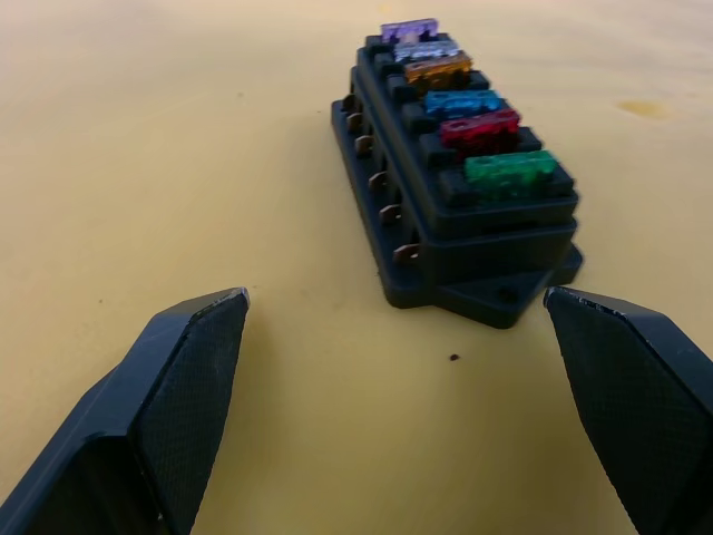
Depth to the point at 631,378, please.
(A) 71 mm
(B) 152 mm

(A)

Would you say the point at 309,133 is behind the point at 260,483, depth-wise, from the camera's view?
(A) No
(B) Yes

(B)

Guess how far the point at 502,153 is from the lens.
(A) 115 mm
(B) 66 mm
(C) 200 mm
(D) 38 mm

(A)

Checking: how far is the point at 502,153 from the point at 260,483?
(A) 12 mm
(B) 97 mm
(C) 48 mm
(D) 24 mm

(B)

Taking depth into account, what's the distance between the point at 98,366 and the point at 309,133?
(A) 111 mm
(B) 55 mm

(A)

